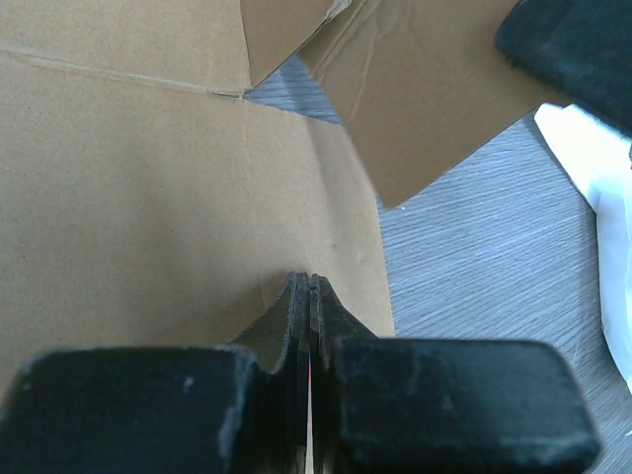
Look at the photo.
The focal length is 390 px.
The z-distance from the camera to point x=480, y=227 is 21.4 cm.
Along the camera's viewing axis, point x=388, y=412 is 3.1 cm out.
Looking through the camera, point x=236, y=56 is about 15.5 cm away.
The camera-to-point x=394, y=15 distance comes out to 11.1 cm.
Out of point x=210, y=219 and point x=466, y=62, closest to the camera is point x=466, y=62.
